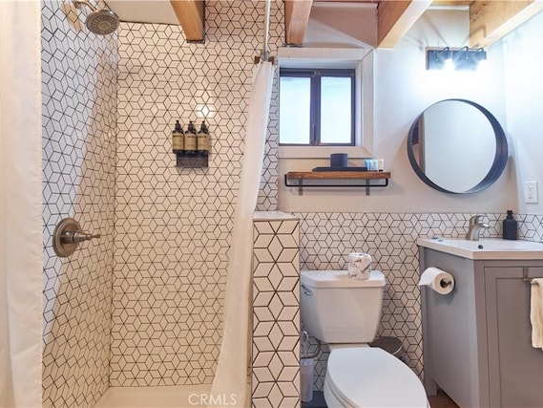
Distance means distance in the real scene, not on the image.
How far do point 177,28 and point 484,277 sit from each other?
2309 millimetres

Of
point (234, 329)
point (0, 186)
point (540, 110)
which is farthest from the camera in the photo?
point (540, 110)

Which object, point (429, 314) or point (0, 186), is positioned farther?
point (429, 314)

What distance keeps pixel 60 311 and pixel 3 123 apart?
2.78 ft

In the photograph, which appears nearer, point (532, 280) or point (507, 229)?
point (532, 280)

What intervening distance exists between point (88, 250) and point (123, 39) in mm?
1348

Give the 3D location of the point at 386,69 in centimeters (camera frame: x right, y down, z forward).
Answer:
(80, -94, 196)

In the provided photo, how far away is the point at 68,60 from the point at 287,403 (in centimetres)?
183

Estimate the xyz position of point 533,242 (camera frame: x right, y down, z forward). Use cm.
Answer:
(164, 24, 176)

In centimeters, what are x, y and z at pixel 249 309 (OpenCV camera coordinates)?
(-11, 50, 135)

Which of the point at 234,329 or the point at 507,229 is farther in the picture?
the point at 507,229

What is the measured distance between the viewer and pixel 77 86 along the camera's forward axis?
1.41 m

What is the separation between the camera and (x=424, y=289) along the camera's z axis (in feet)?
6.14

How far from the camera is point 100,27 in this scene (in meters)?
1.28

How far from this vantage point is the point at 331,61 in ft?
6.41

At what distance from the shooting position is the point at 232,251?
146 centimetres

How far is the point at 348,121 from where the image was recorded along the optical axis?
207 cm

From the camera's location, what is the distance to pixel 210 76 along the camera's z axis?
1.85 metres

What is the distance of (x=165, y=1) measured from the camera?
1619 millimetres

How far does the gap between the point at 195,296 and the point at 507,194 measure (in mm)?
2217

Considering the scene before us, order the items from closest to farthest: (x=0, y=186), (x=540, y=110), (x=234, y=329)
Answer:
(x=0, y=186) → (x=234, y=329) → (x=540, y=110)

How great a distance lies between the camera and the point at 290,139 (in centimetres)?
202

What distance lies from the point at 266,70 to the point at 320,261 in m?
1.21
